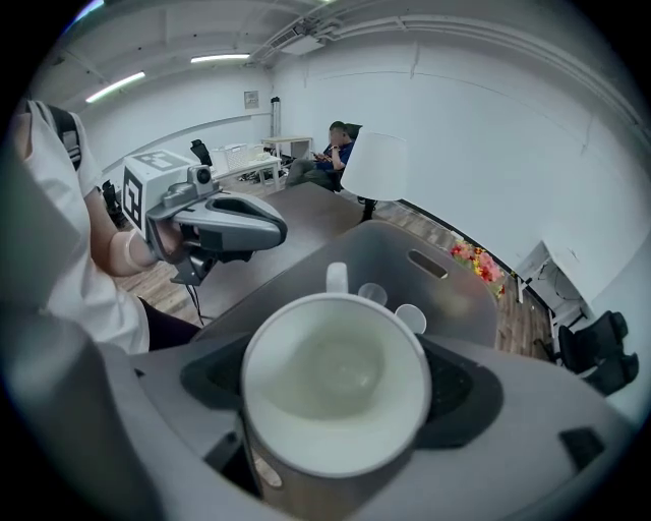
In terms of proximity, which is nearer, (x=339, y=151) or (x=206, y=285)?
(x=206, y=285)

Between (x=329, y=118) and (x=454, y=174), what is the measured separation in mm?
2674

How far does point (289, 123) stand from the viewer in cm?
338.2

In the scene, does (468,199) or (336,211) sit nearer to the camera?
(336,211)

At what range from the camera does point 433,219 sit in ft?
7.298

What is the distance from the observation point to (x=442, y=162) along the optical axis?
169.8cm

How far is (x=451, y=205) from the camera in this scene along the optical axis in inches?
75.55

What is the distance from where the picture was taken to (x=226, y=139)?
319.5 centimetres

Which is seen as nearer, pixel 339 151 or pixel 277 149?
pixel 339 151

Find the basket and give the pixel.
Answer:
[448,289]

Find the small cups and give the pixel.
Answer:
(411,317)

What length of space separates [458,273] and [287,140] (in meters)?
3.842

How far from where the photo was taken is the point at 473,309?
0.625 feet

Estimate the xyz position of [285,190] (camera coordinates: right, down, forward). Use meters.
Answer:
(-0.290, -0.409, 0.844)

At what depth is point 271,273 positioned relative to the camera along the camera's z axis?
457 millimetres

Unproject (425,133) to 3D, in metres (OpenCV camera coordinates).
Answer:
(1.321, -1.815, 1.637)

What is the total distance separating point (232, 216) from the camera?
119 mm

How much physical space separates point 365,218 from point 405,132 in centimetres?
240.9

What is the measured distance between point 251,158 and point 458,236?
116.87 inches
